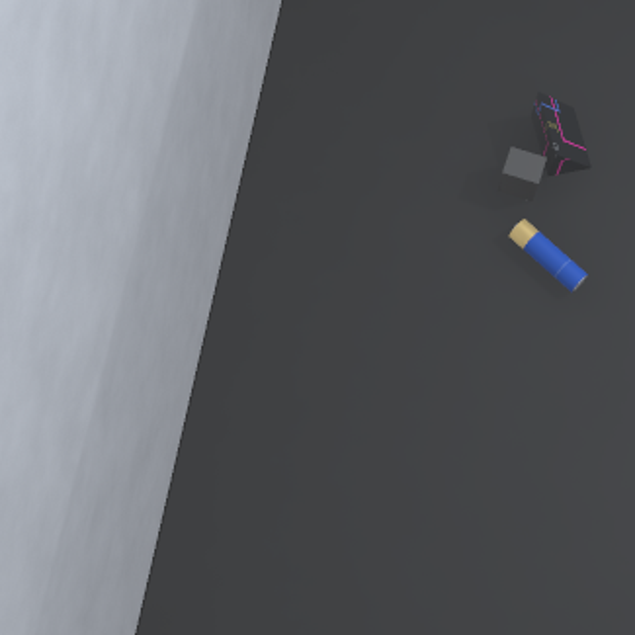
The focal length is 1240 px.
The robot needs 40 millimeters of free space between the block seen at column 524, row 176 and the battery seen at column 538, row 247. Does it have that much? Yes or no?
No
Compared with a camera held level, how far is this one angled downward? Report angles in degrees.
72
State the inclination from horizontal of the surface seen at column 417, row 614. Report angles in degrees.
0
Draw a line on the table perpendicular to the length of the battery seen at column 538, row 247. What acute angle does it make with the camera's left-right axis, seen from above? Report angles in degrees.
40
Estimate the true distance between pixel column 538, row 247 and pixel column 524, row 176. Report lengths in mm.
55
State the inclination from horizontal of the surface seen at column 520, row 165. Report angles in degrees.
1
